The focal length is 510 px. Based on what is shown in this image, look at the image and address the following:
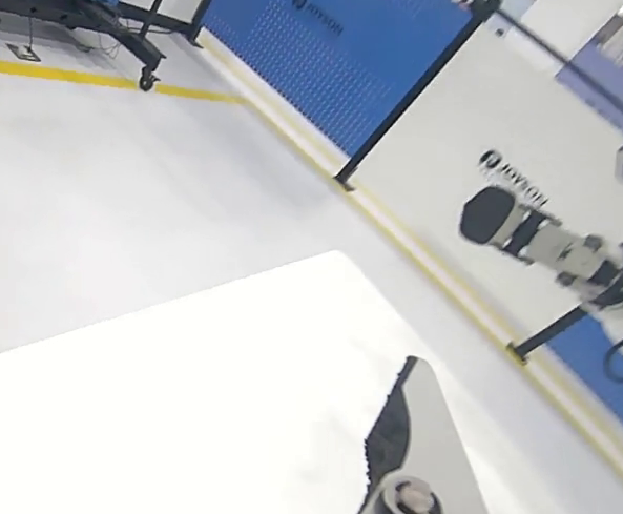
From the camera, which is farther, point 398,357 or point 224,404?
point 398,357

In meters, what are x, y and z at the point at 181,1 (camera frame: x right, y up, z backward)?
(-0.847, 1.700, -3.481)

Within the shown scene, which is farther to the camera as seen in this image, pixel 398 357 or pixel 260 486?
pixel 398 357

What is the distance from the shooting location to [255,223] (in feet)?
7.49

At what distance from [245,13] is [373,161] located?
1331mm

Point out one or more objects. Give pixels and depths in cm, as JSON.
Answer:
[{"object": "bench", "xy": [136, 448], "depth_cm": 33.8}]

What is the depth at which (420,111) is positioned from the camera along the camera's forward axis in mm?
3312

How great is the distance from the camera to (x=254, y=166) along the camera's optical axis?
2.78 m

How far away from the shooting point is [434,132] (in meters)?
3.29

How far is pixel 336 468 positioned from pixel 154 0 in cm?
339.2

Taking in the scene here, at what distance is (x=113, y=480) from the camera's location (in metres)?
0.31

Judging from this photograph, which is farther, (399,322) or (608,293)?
(399,322)

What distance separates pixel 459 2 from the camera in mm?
3165

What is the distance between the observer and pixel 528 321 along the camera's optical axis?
3.24 m

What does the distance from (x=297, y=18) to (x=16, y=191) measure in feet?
8.49

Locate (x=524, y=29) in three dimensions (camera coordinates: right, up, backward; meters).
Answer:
(1.057, 1.149, -3.153)

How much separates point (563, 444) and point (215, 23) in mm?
3312

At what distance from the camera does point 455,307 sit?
3.19 meters
